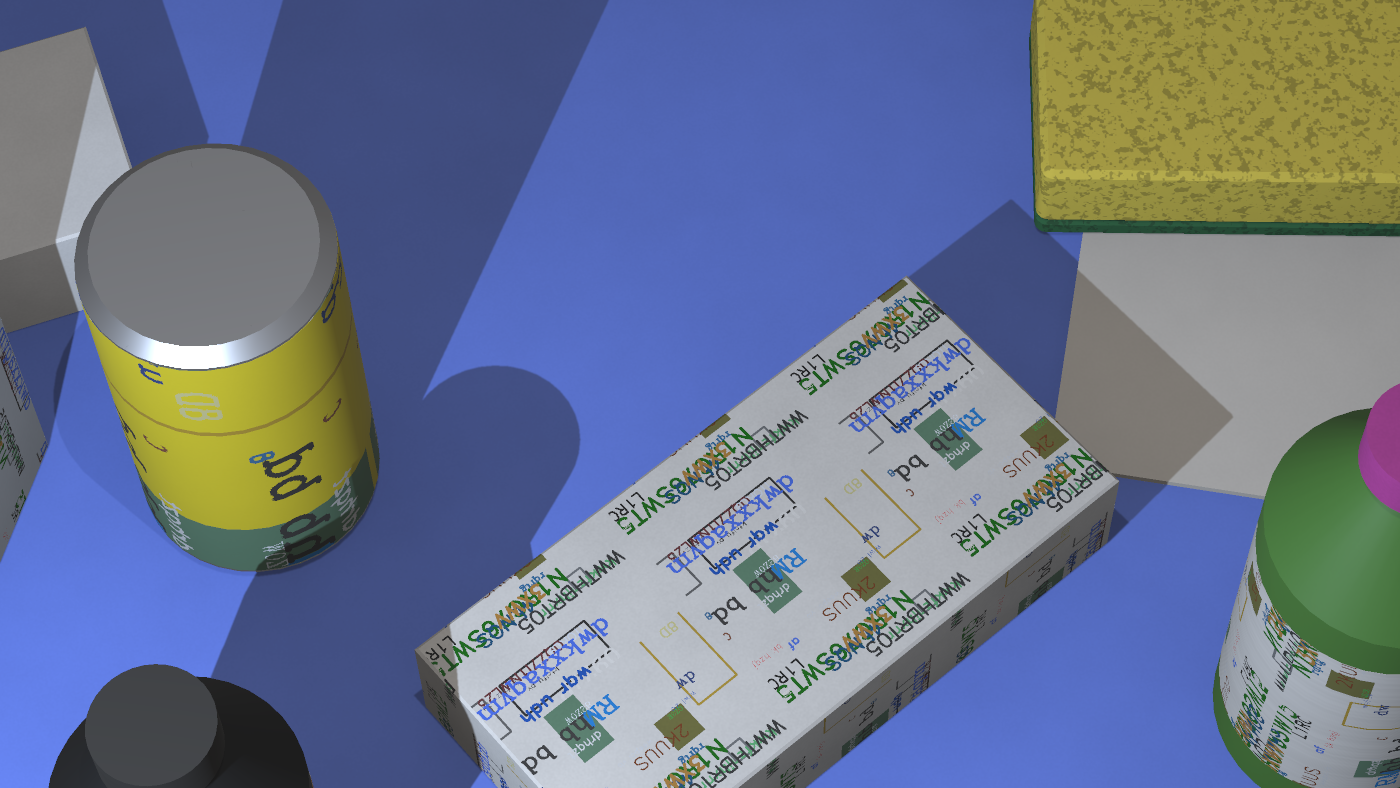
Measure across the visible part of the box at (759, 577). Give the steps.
Actual size ≈ 9.1 cm
Opposite edges: (668, 456), (875, 729)
Size in pixels = √((875 − 668)² + (729 − 456)²) = 343 px
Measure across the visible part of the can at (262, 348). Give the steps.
Actual size ≈ 6.4 cm
Opposite edges: (111, 392), (354, 322)
Size in pixels = √((354 − 111)² + (392 − 322)²) = 253 px
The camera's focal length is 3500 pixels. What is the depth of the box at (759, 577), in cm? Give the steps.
Distance = focal length × actual size ÷ size in pixels = 3500 × 9.1 ÷ 343 = 92.9 cm
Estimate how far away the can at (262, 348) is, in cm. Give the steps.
Distance = focal length × actual size ÷ size in pixels = 3500 × 6.4 ÷ 253 = 88.5 cm
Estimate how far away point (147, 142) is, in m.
1.034
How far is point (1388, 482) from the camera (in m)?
0.807
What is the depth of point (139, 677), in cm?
79.8
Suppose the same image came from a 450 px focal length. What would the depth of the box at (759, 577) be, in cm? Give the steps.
Distance = focal length × actual size ÷ size in pixels = 450 × 9.1 ÷ 343 = 11.9 cm
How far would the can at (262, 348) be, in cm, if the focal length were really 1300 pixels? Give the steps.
Distance = focal length × actual size ÷ size in pixels = 1300 × 6.4 ÷ 253 = 32.9 cm
